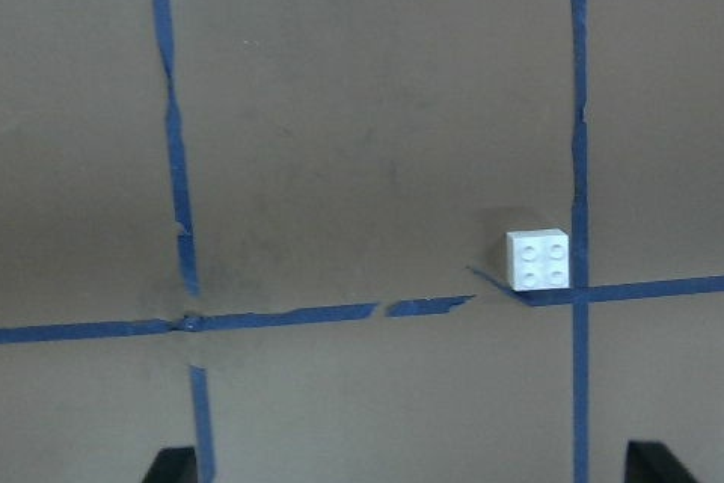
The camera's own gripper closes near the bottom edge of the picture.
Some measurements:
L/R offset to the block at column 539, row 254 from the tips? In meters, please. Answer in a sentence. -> The side offset from the fingertips to the block at column 539, row 254 works out to 0.093 m to the right.
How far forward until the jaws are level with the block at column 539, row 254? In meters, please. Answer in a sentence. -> Along the gripper's pointing direction, the block at column 539, row 254 lies ahead of the fingertips by 0.249 m.
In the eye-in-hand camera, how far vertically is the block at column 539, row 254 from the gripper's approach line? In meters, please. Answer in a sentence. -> In the tool frame, the up-or-down offset from the tool line to the block at column 539, row 254 is 0.004 m up.
